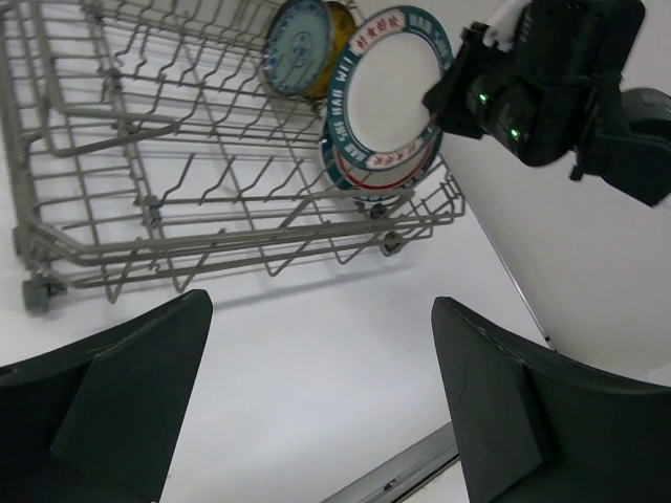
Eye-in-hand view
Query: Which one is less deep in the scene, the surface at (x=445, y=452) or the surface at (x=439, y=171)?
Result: That's the surface at (x=445, y=452).
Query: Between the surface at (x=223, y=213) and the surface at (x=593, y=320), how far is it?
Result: They're about 71.3 cm apart.
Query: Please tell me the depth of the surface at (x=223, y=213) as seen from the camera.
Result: Depth: 51.4 cm.
